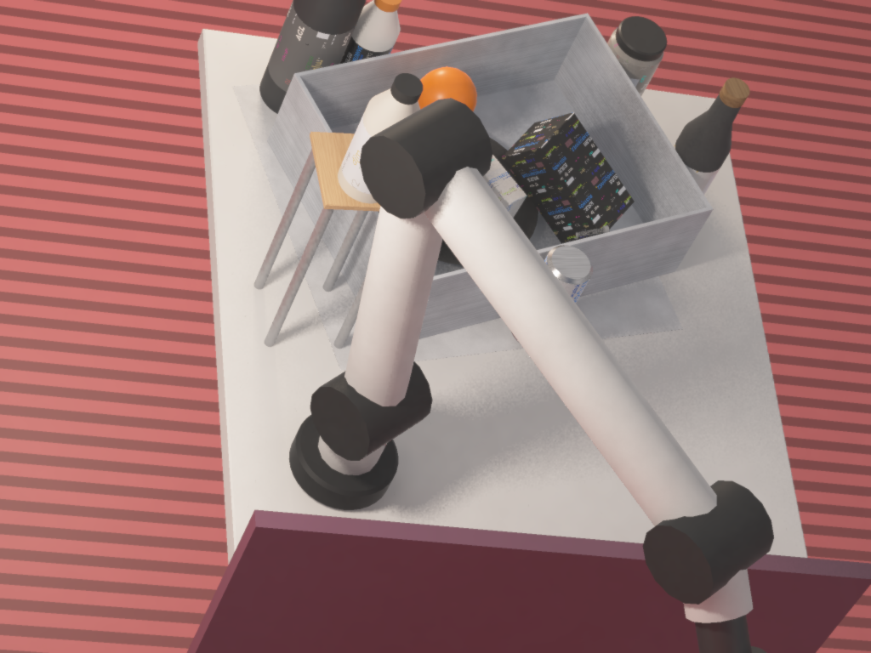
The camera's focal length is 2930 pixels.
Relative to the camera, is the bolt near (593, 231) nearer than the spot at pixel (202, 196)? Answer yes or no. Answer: Yes
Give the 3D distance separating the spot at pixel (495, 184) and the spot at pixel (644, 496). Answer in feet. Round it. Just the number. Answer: 2
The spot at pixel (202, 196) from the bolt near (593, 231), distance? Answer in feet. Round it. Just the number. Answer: 4
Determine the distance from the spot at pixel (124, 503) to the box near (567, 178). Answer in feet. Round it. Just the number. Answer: 3
